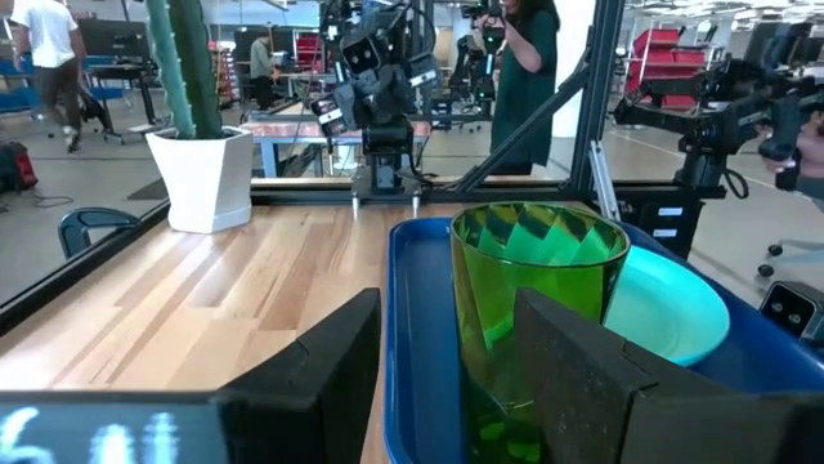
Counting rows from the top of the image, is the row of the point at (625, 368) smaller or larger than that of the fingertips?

larger

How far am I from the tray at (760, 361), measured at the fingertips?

0.391 metres

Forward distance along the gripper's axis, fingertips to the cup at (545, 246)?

0.128 metres

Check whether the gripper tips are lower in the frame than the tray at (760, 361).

no

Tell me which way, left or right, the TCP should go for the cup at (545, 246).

right

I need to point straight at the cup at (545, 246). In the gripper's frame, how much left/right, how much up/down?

0.065 metres right, 0.033 metres down

